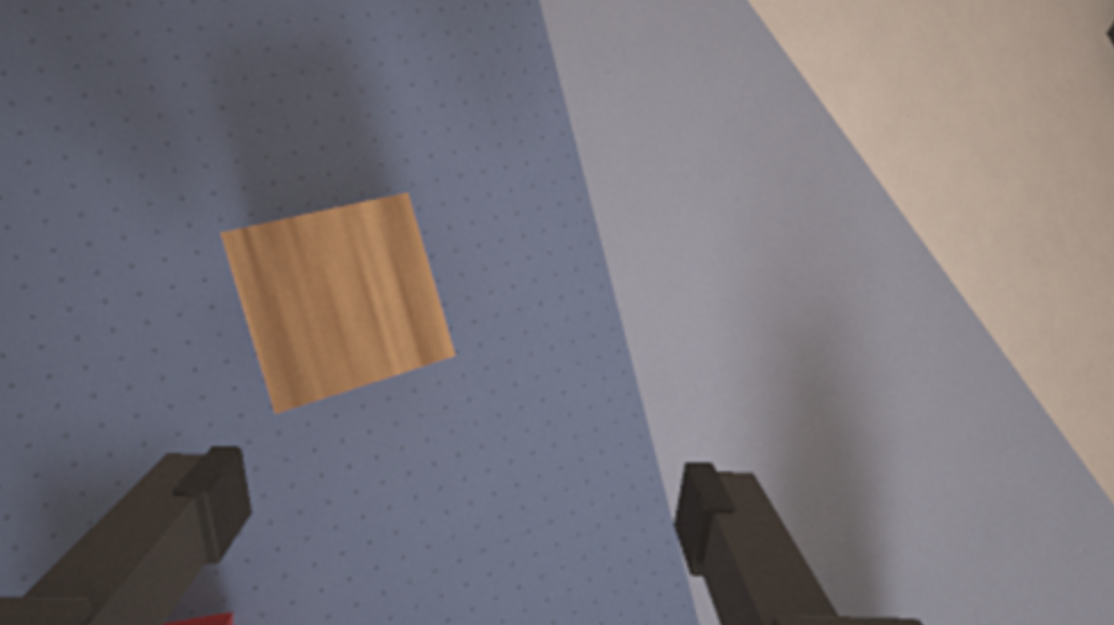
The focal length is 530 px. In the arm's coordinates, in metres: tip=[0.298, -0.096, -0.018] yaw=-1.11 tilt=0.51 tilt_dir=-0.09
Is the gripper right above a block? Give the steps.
Block: at (338, 299)
Spot straight below the gripper: (427, 426)
Gap right in the picture ≈ -0.031 m
Gap up in the picture ≈ 0.042 m
Picture right, in the arm's axes = (cos(yaw), sin(yaw)) = (cos(-1.11), sin(-1.11)) = (0.445, -0.896)
Picture up, in the arm's axes = (-sin(yaw), cos(yaw)) = (0.896, 0.445)
Move = gap right × picture right + gap up × picture up = -0.031 × (0.445, -0.896) + 0.042 × (0.896, 0.445) = (0.024, 0.046) m
Goal = tip + move = (0.298, -0.096) + (0.024, 0.046) = (0.322, -0.050) m
Distance to move = √(0.024² + 0.046²) = 0.052 m
Lined up (within 0.02 m)? 0.052 ≥ 0.02, so no
